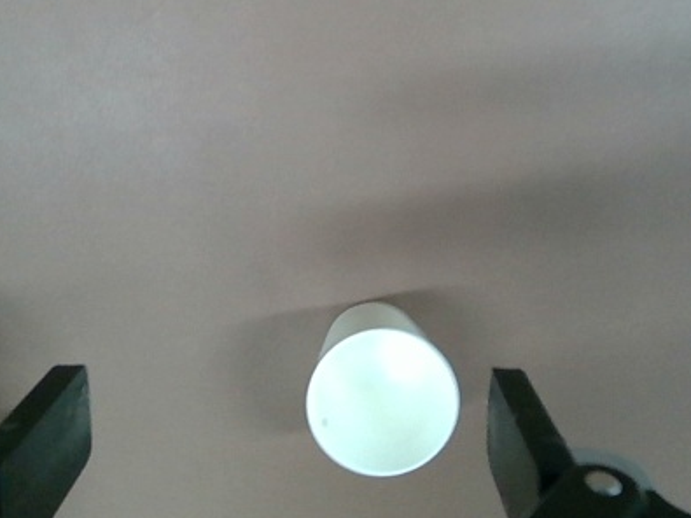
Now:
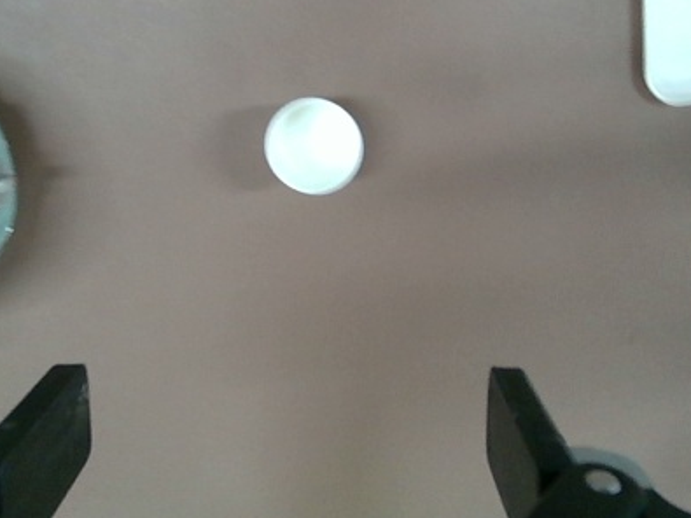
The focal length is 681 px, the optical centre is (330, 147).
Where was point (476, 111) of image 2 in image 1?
[621, 300]
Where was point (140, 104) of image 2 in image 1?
[123, 316]
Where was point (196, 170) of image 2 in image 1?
[208, 407]
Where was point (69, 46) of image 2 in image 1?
[18, 239]
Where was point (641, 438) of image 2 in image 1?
out of view
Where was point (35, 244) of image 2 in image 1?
out of view
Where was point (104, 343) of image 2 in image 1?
out of view
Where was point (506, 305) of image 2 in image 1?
out of view
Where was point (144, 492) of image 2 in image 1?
out of view
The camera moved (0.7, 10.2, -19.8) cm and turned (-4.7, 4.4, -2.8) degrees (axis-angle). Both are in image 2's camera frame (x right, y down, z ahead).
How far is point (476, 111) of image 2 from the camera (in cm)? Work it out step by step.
Same point in image 1: (621, 300)
Lens distortion: small
Corrected for the turn = (621, 300) rotated by (4.7, -4.4, 2.8) degrees = (551, 251)
Disparity in y = 251 - 111 = 140 px
Pixels from centre = 251 - 147 = 104 px
Depth = (focal length × move down - pixels from centre × move ahead) / disparity = (681 × 10.2 - 104 × (-19.8)) / 140 = (6946.2 - (-2059.2)) / 140 = 9005.4 / 140 = 64.3 cm
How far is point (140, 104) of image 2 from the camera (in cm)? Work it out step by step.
Same point in image 1: (123, 316)
Lens distortion: small
Corrected for the turn = (123, 316) rotated by (4.7, -4.4, 2.8) degrees = (62, 250)
Disparity in y = 250 - 104 = 146 px
Pixels from centre = 250 - 147 = 103 px
Depth = (focal length × move down - pixels from centre × move ahead) / disparity = (681 × 10.2 - 103 × (-19.8)) / 146 = (6946.2 - (-2039.4)) / 146 = 8985.6 / 146 = 61.5 cm
